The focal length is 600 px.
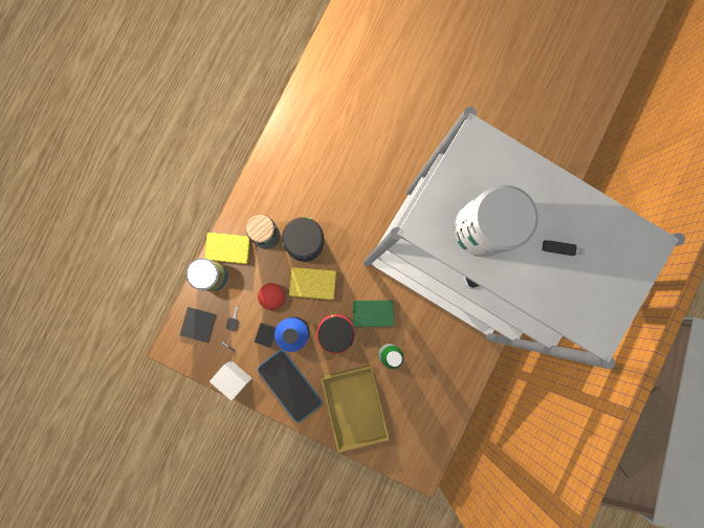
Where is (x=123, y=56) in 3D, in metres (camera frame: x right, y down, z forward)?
(-0.882, -0.800, 2.278)

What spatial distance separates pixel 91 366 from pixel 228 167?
2.961 ft

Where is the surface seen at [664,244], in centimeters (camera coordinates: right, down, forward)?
(41.0, -2.5, 78.9)

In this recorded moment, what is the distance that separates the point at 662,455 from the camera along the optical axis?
5.991 feet

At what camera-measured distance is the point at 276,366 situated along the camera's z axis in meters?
1.313

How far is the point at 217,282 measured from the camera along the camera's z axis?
48.09 inches

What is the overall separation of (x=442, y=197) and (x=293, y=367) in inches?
26.28

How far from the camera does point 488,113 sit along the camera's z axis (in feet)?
4.522

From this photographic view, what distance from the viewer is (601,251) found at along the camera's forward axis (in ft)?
2.573

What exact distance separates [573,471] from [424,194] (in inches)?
20.57

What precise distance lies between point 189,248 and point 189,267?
1.077 metres

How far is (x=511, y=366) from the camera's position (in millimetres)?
1451

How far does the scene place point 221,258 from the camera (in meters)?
1.291

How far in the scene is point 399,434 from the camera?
1.323 metres

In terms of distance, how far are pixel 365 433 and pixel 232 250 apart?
0.497 m

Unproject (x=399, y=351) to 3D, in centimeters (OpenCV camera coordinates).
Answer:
(9.9, 18.3, 124.4)

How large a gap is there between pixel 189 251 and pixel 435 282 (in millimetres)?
1343

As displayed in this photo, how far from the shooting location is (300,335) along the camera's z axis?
120.4 cm
